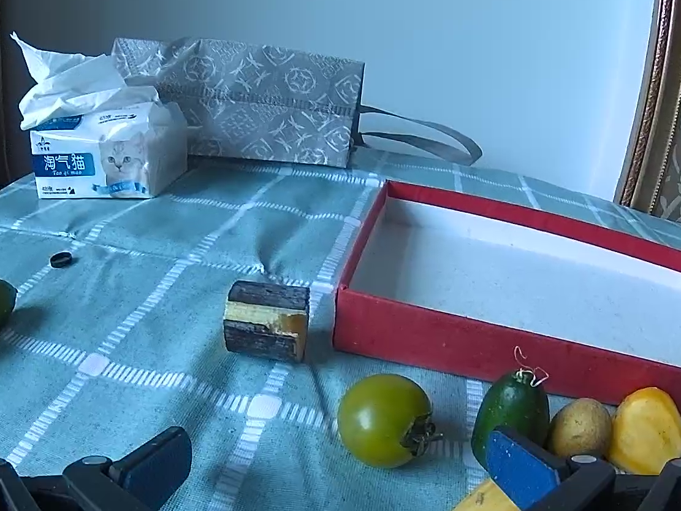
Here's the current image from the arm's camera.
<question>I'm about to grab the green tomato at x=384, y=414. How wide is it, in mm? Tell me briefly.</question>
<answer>Roughly 33 millimeters.</answer>
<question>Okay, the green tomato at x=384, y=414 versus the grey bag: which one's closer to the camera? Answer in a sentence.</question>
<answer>It looks like the green tomato is nearer.</answer>
